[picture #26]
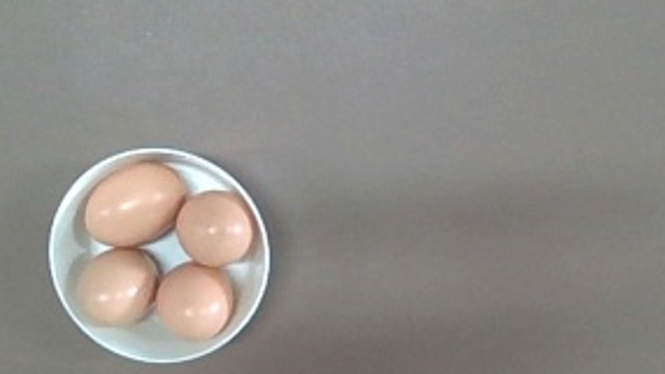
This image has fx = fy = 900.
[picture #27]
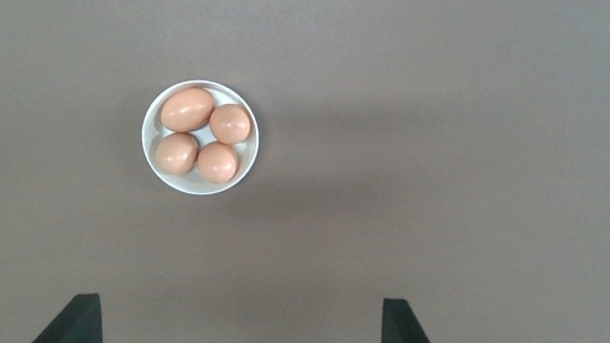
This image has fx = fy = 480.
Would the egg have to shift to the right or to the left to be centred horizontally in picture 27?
right
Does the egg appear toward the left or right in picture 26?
left
